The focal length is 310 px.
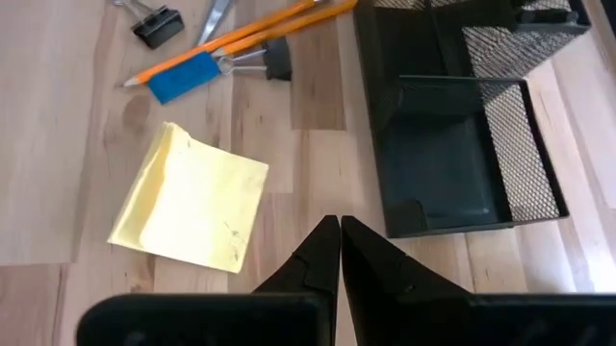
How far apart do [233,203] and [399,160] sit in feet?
0.41

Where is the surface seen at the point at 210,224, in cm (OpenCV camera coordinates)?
(-6.5, 3.2, 19.7)

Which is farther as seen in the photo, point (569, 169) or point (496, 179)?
point (569, 169)

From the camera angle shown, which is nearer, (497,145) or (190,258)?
(190,258)

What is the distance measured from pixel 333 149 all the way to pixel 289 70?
69mm

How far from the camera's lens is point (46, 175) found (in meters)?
0.20

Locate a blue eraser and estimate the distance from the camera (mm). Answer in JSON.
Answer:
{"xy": [185, 78], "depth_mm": 225}

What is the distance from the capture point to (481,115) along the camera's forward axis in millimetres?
259

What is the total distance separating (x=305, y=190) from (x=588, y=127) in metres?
0.28

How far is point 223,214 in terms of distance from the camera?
202 mm

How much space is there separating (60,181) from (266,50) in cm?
16.7

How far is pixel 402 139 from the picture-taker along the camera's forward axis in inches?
9.65

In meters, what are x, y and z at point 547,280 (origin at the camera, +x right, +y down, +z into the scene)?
(0.175, 0.080, 0.234)

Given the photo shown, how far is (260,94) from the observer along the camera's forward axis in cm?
24.0

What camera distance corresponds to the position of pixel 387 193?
229 mm

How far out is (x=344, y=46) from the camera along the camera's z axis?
0.27 meters

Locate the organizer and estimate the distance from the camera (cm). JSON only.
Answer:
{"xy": [452, 144], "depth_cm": 25.3}

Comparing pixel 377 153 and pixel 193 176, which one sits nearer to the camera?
pixel 193 176

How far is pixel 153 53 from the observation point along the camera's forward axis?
23.5 centimetres
